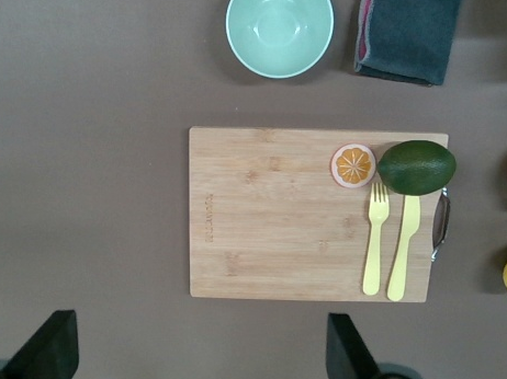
**Question:** tcp to the cutting board at (279, 232) along the approach axis, how far
A: 47mm
B: 96mm
C: 196mm
D: 399mm
**Answer:** D

**Question:** The cutting board at (279, 232), left of the hand or right of it?
A: right
B: left
**Answer:** A

**Question:** The orange slice: offset from the fingertips, in the hand frame?
A: 168mm to the right, 26mm down and 380mm forward
B: 168mm to the right, 26mm up and 380mm forward
C: 168mm to the left, 26mm up and 380mm forward
D: 168mm to the left, 26mm down and 380mm forward
**Answer:** B

